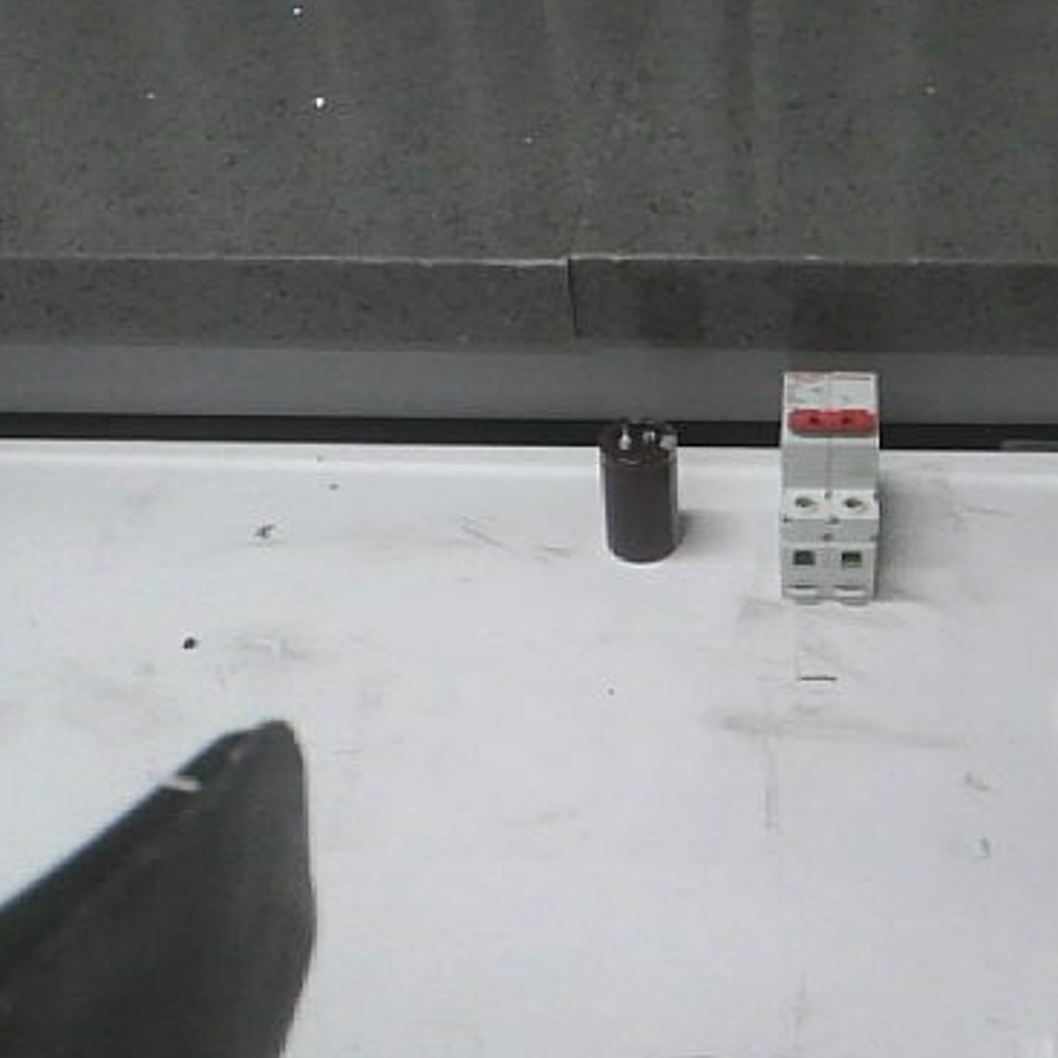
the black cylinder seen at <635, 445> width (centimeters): 3
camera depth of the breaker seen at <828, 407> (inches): 20
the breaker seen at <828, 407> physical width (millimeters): 34
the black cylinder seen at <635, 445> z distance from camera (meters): 0.53
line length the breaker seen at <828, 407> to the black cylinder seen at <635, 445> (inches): 3
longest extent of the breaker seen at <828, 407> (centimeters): 8
